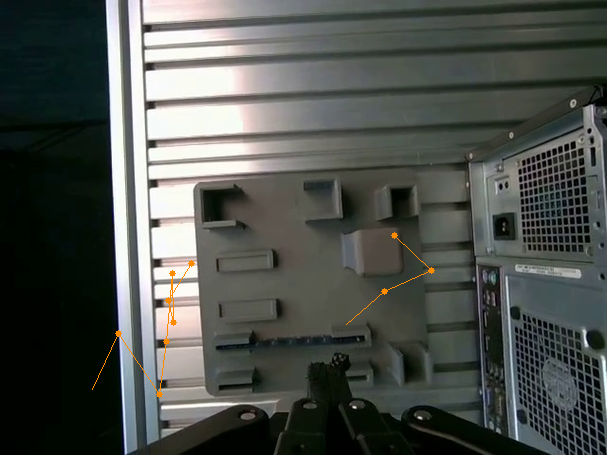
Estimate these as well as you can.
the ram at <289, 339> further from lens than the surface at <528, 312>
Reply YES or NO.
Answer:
YES
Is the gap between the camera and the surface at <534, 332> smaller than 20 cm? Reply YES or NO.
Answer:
NO
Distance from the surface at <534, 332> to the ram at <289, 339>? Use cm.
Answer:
around 20.2 cm
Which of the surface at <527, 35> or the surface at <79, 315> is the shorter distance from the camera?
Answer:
the surface at <527, 35>
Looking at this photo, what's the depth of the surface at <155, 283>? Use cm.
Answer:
around 37.4 cm
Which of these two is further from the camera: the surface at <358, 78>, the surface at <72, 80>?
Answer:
the surface at <72, 80>
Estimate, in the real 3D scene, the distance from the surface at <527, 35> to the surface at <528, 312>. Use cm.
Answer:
around 28.5 cm
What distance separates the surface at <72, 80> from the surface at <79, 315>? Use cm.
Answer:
around 75.6 cm
